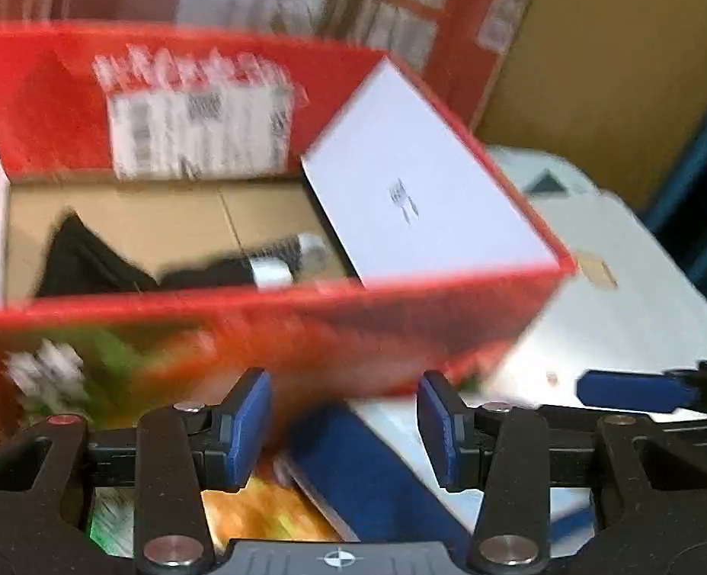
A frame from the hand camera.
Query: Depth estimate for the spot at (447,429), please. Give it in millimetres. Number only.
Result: 110
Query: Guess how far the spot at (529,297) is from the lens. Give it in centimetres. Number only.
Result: 26.1
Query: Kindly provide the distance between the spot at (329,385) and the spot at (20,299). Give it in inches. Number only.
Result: 7.5
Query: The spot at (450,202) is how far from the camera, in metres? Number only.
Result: 0.338
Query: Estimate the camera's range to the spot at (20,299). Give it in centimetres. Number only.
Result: 28.9
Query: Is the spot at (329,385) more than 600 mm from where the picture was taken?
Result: No
